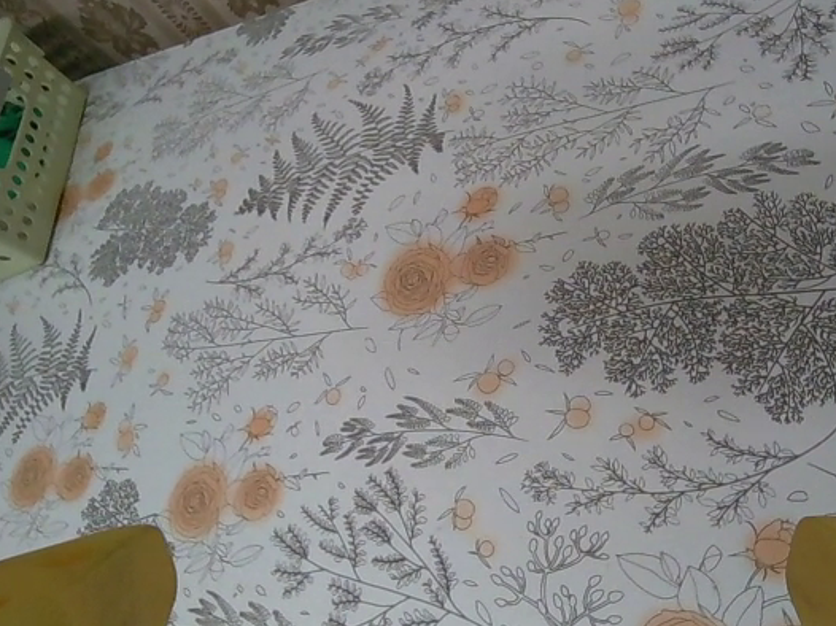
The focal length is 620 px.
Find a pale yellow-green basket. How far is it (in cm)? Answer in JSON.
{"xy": [16, 158], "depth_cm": 49.8}
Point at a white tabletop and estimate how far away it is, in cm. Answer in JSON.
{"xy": [596, 173], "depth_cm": 32.7}
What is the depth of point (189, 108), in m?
0.50
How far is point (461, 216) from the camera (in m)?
0.35
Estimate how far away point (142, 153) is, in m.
0.50
